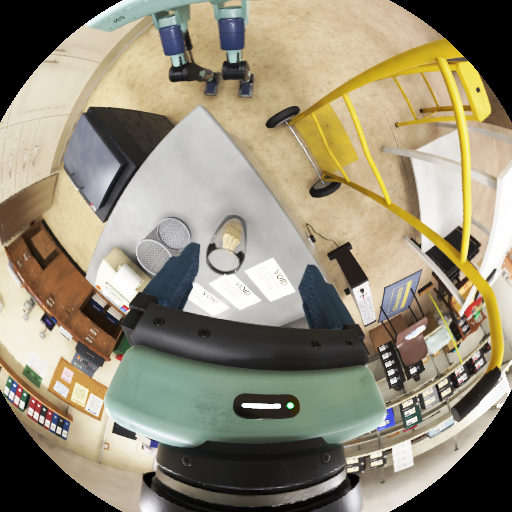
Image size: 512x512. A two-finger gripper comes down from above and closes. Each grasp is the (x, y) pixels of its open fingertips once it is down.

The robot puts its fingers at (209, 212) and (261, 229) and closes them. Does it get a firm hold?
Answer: No

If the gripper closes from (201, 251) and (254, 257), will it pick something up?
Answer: Yes

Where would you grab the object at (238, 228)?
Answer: [[202, 243], [250, 257]]

